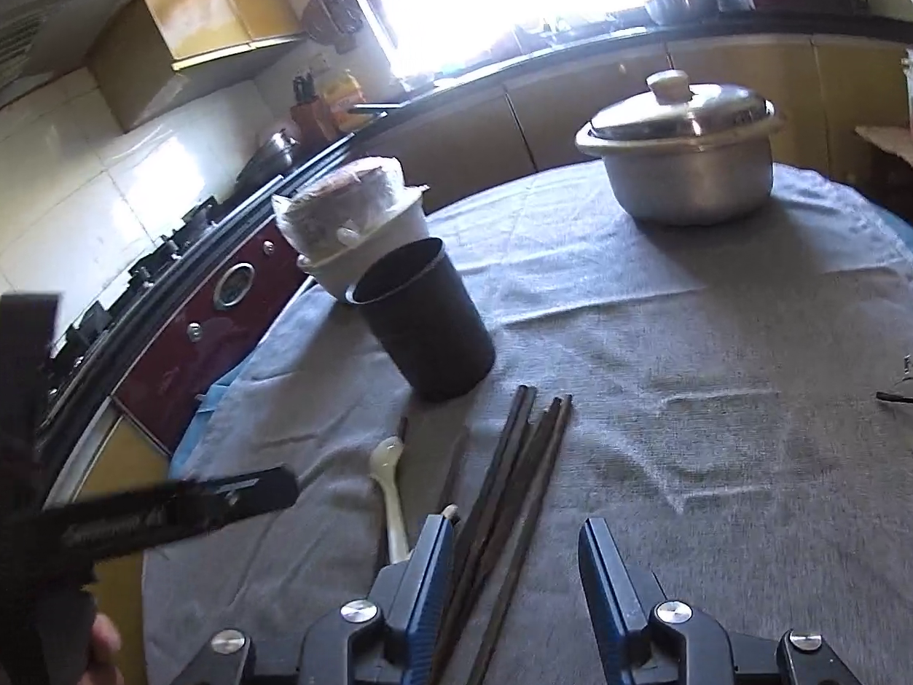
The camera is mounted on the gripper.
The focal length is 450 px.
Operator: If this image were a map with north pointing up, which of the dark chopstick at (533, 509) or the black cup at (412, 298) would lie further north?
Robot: the black cup
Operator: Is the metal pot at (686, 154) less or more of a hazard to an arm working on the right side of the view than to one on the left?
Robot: more
